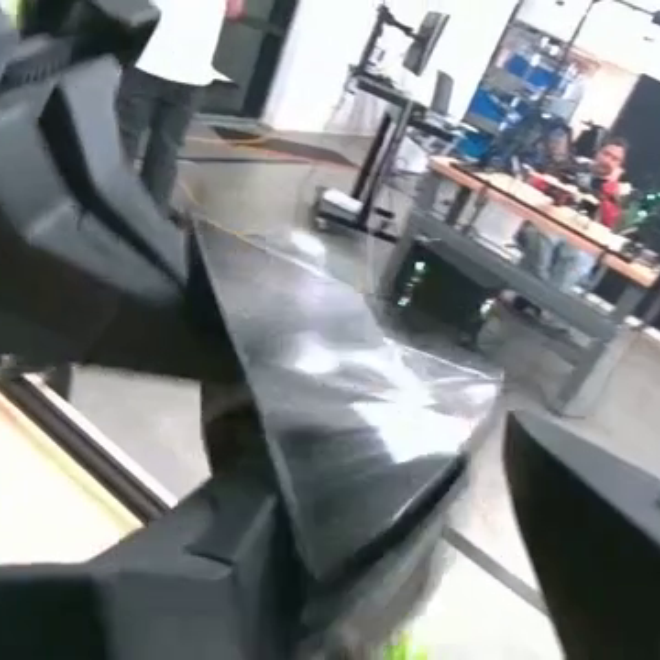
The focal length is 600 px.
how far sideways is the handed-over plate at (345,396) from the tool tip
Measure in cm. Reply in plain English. 1.4 centimeters left or so.
